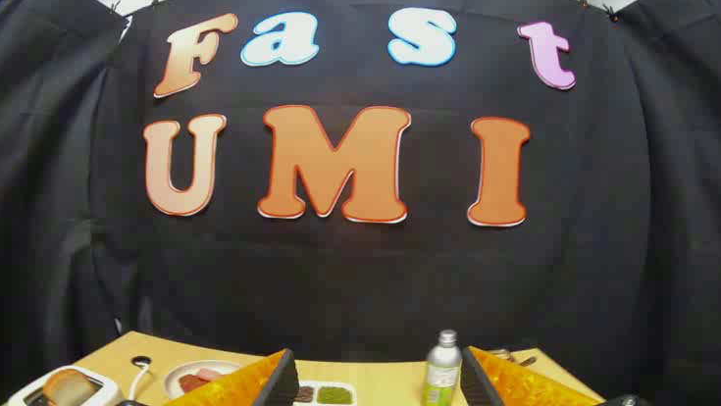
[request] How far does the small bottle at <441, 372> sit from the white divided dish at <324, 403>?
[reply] 8.6 inches or so.
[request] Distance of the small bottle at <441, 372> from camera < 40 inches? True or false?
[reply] true
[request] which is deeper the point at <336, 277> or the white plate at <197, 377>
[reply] The point at <336, 277> lies farther out.
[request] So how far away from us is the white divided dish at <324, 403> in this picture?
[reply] 18.1 inches, roughly.
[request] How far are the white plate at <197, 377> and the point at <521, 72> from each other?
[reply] They're about 43.6 inches apart.
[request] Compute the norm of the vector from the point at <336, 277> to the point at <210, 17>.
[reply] Best guess: 39.7 inches.
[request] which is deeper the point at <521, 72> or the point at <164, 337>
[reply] The point at <164, 337> is further.
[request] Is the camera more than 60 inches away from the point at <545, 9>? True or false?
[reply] false
